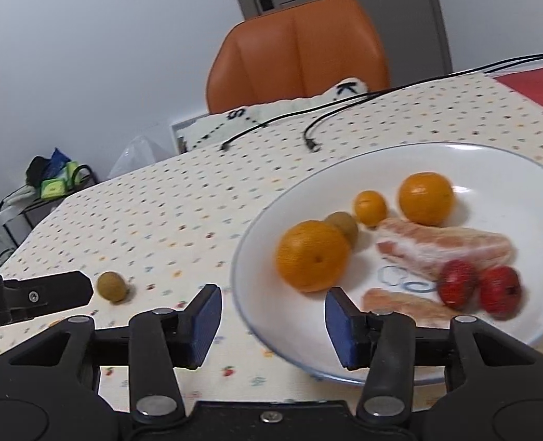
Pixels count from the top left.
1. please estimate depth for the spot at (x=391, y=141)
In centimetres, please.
38.7 cm
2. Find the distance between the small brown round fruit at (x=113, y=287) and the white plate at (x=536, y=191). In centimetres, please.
31.5 cm
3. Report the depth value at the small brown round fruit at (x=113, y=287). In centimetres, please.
29.3 cm
